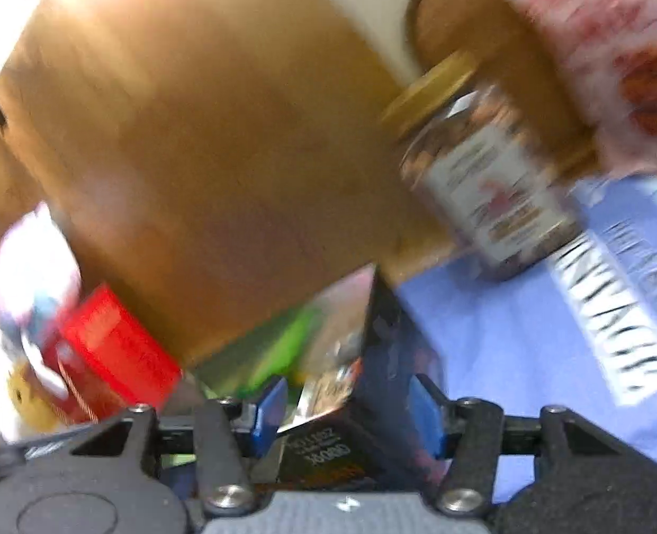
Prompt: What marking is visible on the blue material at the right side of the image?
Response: It bears a white panel printed with dark lettering.

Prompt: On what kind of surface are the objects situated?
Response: A brown, wood-like tabletop

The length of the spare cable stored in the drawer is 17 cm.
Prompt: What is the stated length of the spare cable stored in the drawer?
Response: 17 cm

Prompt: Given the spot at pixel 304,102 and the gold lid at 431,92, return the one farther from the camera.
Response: the spot at pixel 304,102

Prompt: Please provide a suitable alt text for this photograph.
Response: A robotic gripper is positioned above a tabletop holding assorted packaged goods and a clear jar.

